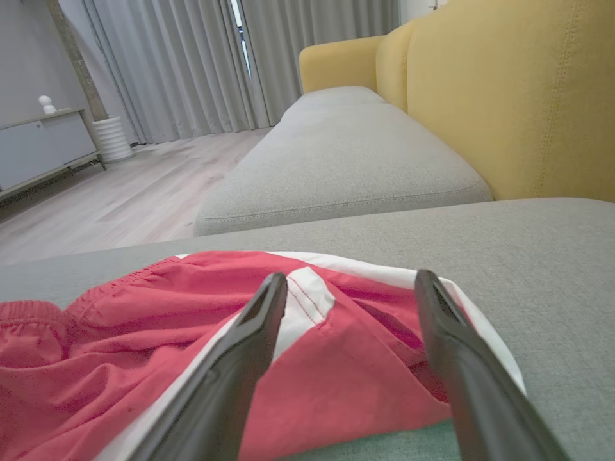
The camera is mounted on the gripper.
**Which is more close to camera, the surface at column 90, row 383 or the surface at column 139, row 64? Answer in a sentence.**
The surface at column 90, row 383 is nearer.

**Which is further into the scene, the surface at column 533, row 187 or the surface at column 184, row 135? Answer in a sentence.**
The surface at column 184, row 135 is the more distant one.

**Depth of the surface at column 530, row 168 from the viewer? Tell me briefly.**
19 in, roughly.

